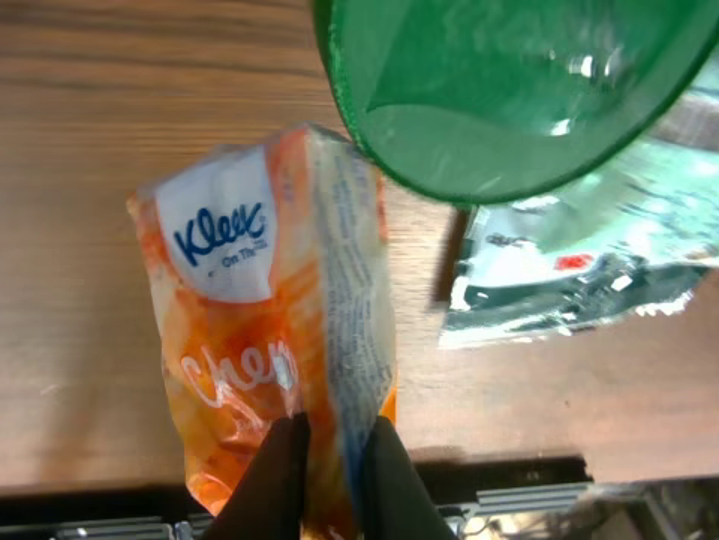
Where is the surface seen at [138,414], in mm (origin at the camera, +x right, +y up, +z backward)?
(-135, -88, -286)

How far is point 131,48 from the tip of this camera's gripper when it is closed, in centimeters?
13.6

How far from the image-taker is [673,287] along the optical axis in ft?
0.888

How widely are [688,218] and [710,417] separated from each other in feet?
1.000

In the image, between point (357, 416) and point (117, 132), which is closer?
point (357, 416)

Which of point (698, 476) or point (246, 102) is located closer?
point (246, 102)

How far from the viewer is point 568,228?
0.182 m

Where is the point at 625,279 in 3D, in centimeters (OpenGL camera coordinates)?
(13.3, -0.5, -25.4)

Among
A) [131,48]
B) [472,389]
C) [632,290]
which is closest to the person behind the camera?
[131,48]

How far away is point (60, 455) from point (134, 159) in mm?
238

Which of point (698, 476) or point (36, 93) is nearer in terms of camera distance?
point (36, 93)

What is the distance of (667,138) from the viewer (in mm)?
154

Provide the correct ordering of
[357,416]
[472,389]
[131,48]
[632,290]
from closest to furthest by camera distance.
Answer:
[357,416]
[131,48]
[632,290]
[472,389]

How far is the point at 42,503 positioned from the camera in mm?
345

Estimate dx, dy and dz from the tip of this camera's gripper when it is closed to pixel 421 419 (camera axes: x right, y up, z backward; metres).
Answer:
(0.049, -0.067, -0.241)

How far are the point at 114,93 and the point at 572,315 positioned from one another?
0.242m

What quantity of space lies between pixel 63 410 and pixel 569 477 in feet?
1.310

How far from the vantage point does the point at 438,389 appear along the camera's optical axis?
0.313m

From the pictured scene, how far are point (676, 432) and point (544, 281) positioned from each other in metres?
0.272

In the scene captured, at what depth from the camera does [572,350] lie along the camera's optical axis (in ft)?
1.001

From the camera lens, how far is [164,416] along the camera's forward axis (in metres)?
0.290

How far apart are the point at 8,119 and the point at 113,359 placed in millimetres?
135

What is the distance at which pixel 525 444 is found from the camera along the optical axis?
385 mm

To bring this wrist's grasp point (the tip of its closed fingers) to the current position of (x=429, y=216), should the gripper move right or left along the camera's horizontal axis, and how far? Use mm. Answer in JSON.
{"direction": "right", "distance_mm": 37}

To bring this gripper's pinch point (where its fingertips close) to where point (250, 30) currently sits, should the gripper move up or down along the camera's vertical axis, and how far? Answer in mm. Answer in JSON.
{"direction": "up", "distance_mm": 111}

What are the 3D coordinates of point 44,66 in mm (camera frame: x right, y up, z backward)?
(-102, 66, -148)

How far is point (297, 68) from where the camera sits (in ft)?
0.533
